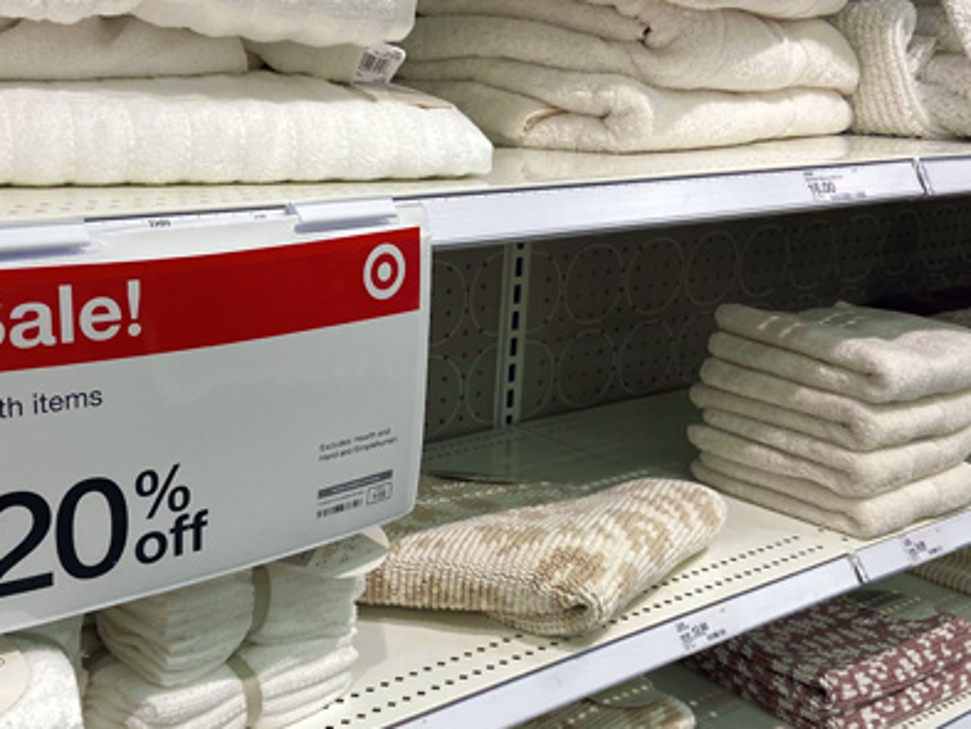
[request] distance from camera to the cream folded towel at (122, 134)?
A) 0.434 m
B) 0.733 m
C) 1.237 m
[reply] B
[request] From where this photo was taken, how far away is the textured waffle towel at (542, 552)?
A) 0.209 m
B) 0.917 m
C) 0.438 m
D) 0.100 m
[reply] B
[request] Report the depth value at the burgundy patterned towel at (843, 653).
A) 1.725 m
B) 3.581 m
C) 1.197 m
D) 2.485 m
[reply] C
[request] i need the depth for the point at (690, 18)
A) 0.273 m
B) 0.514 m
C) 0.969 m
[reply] C
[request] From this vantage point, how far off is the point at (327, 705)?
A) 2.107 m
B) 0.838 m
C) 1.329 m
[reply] B
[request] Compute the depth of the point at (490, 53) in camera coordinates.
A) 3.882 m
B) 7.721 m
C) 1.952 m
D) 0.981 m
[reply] D
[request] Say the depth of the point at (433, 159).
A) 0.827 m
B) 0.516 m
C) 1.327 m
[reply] A
